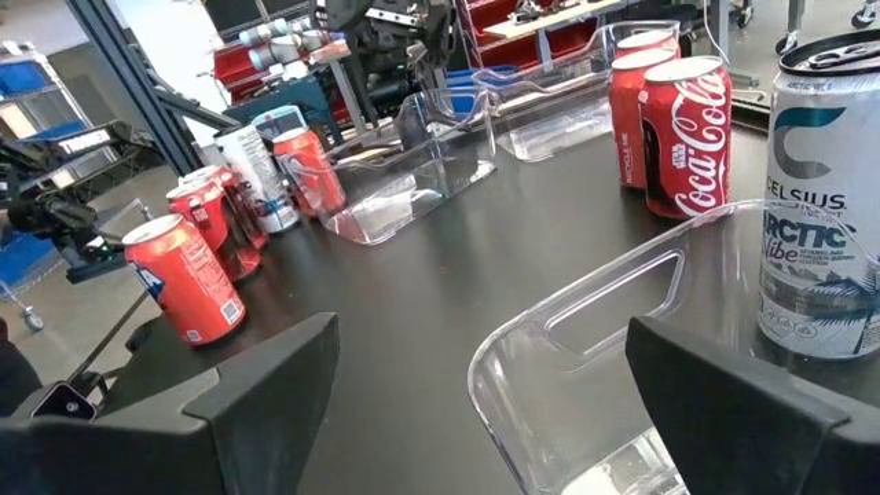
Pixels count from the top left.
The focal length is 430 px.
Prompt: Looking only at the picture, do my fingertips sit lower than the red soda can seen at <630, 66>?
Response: yes

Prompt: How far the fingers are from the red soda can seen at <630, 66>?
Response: 36.6 centimetres

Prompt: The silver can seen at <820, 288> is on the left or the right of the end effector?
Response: right

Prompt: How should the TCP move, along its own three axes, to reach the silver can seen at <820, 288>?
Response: right: 17.9 centimetres / down: 3.8 centimetres / forward: 10.1 centimetres

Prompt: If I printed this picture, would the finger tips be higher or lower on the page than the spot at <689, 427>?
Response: higher

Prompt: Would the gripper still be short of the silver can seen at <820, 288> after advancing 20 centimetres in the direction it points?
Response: no

